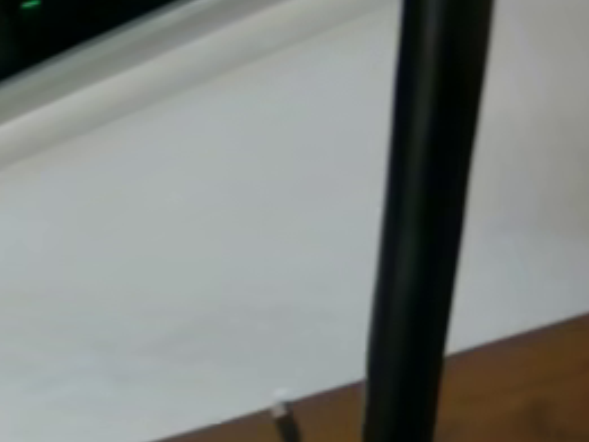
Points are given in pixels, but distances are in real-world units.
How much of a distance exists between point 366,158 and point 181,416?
0.360 m

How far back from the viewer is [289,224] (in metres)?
0.511

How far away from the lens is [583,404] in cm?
56.5

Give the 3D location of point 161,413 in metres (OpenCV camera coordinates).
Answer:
(-0.124, 0.182, 0.697)

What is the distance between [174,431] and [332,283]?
10.71 inches

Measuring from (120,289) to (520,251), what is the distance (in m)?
0.301

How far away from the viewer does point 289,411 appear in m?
0.689

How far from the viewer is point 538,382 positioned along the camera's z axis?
59.4 cm

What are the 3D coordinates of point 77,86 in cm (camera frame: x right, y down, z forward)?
(-12.2, -7.6, 43.3)

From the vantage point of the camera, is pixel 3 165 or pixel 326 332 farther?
pixel 326 332

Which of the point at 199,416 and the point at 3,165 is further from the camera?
the point at 199,416

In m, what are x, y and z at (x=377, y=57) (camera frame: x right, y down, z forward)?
(0.048, -0.092, 0.414)

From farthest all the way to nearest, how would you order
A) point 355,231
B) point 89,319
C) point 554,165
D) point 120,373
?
point 120,373, point 89,319, point 355,231, point 554,165

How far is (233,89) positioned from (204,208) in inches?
3.93

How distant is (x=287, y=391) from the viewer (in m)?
0.682

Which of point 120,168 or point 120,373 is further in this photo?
point 120,373

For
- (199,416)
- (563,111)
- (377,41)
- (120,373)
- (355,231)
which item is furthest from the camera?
(199,416)

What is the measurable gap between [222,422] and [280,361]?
12.0 centimetres

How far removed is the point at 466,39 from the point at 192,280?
503mm

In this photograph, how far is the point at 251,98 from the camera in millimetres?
432

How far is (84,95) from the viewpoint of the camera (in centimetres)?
43.2

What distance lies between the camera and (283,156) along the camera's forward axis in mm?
465

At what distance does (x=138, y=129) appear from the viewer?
0.446 m
